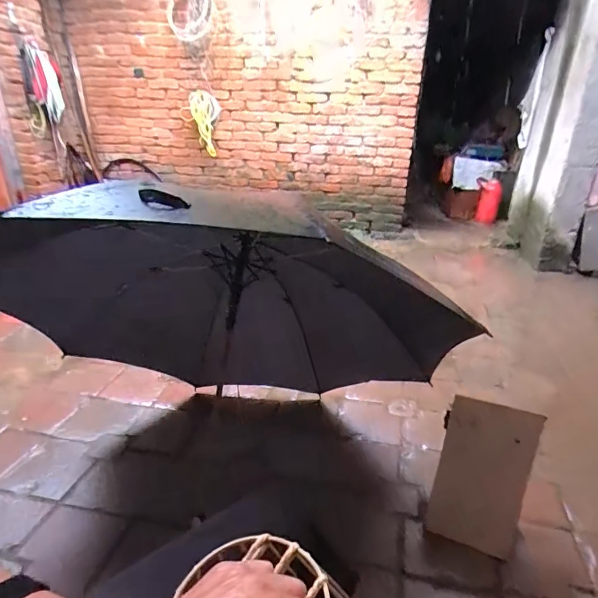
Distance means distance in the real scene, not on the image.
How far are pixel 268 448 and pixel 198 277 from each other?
1.749ft

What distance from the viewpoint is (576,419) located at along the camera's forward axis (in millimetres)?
1334

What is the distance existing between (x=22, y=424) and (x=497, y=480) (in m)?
1.362

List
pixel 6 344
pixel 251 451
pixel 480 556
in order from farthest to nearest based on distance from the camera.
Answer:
1. pixel 6 344
2. pixel 251 451
3. pixel 480 556

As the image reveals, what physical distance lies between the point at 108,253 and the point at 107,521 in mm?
645

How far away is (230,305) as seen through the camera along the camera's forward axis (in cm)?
121.0

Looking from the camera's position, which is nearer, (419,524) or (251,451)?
(419,524)

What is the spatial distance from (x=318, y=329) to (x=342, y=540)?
1.829ft

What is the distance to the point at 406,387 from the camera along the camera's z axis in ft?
4.985

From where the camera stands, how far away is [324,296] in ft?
3.831

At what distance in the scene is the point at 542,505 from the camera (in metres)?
1.060

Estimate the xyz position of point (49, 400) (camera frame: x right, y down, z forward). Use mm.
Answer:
(-840, 343, 1464)

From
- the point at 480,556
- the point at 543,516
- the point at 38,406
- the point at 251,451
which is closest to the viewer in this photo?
the point at 480,556

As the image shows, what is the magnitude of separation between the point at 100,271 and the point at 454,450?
93.5 centimetres

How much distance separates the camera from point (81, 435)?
1308 millimetres

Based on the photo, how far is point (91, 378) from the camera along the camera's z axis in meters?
1.622

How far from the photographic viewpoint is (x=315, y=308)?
1207 mm

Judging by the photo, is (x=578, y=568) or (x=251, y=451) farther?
(x=251, y=451)

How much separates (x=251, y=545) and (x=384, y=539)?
2.570ft

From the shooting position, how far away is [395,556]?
3.115 feet

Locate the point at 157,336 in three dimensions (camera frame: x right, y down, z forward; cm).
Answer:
(-41.1, 11.1, 126.8)

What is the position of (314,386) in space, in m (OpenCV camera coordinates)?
(0.055, 0.301, 1.483)

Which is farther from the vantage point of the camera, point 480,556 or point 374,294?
point 374,294
